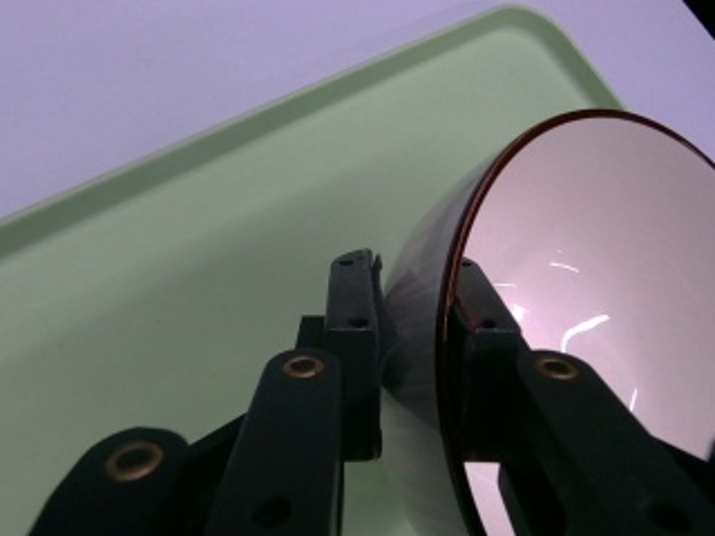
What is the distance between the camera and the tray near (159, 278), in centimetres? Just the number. 17.4
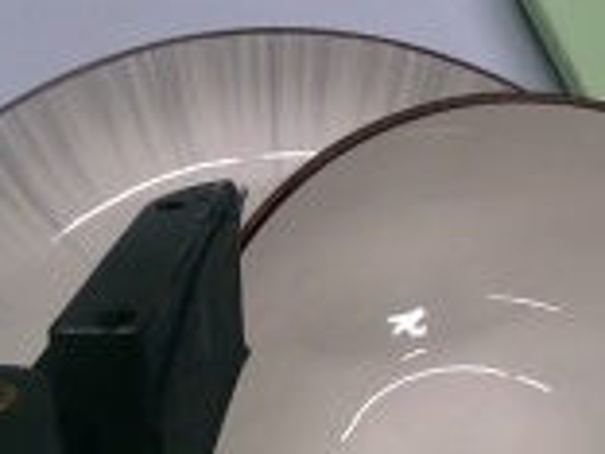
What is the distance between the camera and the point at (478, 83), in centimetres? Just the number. 18.9
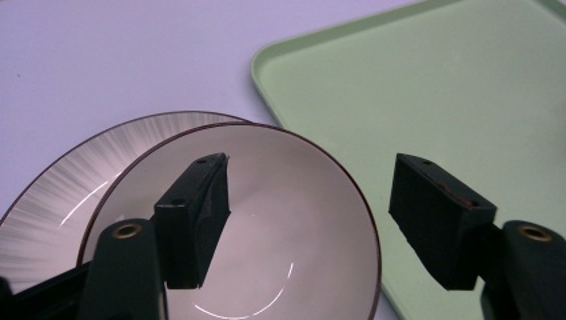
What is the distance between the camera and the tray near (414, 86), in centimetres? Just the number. 26.5
